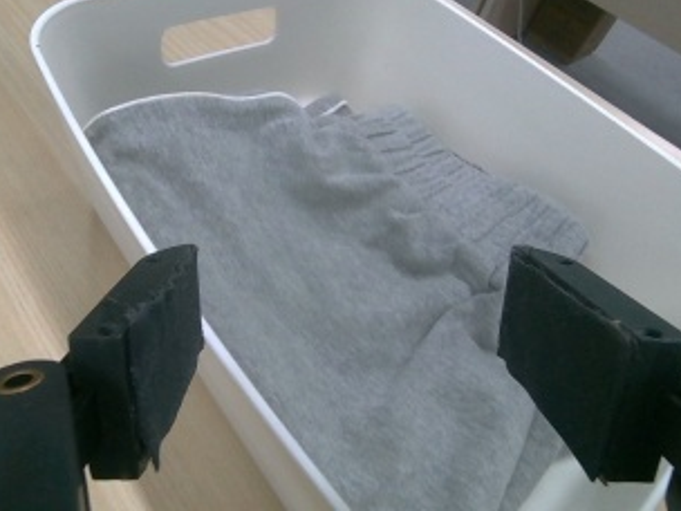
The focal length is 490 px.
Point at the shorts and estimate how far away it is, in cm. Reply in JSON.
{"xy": [325, 265], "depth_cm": 22.6}
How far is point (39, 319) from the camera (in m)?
0.213
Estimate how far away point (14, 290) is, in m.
0.219
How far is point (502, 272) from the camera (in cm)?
22.0
